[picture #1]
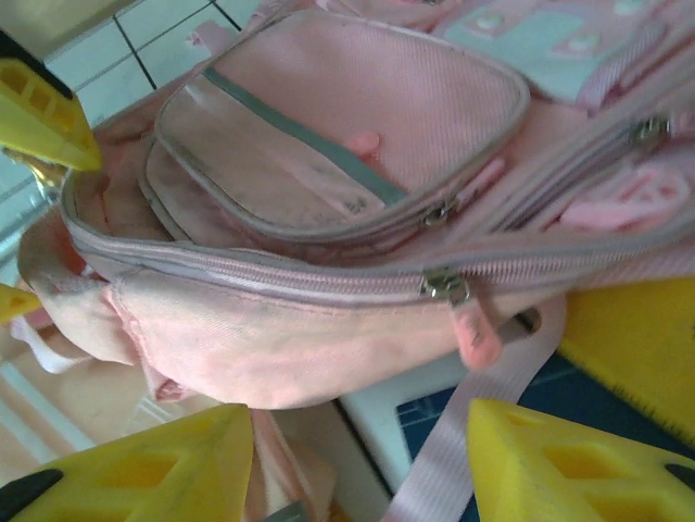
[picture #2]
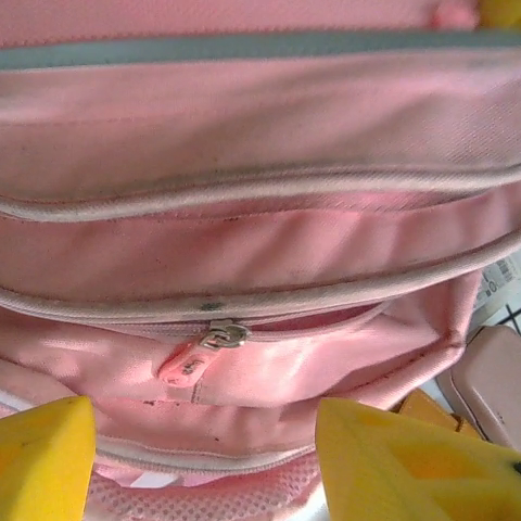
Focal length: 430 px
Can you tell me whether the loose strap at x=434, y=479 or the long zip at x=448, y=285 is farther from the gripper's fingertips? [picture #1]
loose strap

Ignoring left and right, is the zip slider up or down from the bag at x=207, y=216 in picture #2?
down

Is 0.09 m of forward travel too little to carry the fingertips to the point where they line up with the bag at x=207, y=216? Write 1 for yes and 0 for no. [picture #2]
0

